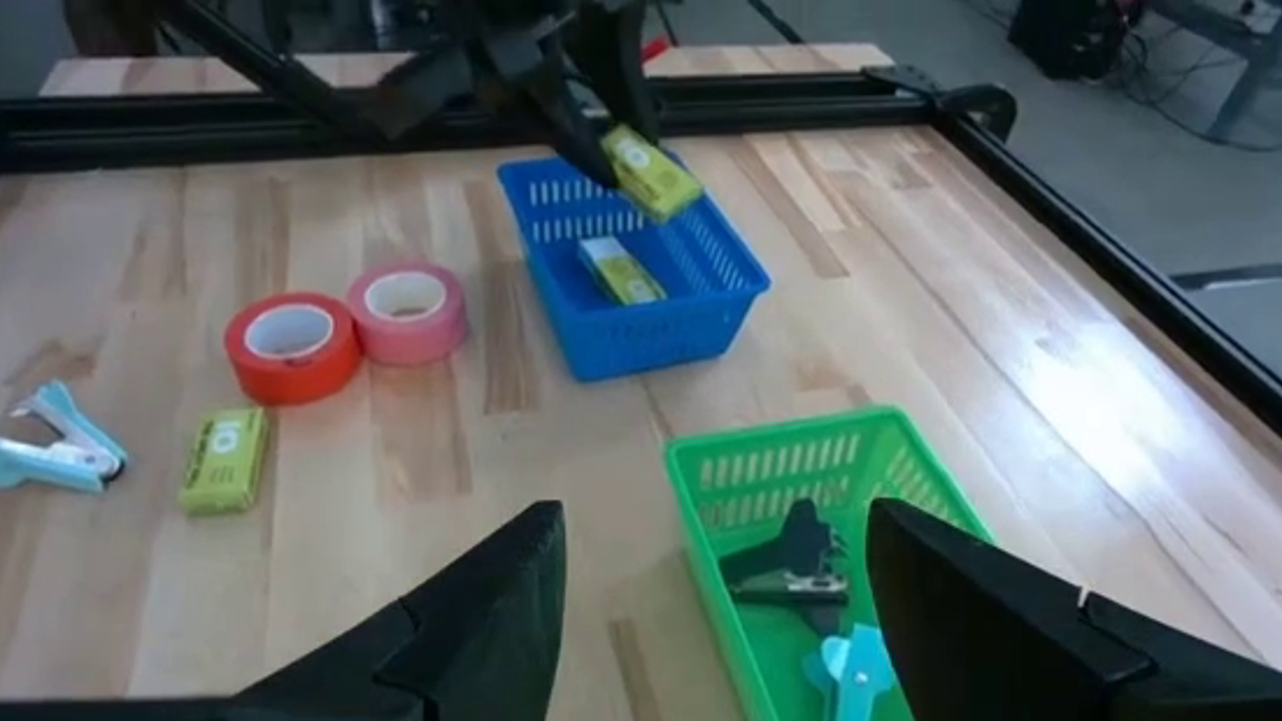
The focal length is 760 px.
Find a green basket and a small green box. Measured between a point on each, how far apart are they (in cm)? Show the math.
Green basket: at (850, 459), depth ≈ 34.7 cm
Small green box: at (219, 484), depth ≈ 32.8 cm
Offset in the image plane ≈ 27.8 cm
Depth offset = 34.7 − 32.8 = 1.9 cm
Straight-line distance = √(offset in the image plane² + depth offset²) = √(27.8² + 1.9²) = 27.9 cm
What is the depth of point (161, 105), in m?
0.540
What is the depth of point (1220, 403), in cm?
45.2
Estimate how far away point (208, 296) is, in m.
0.430
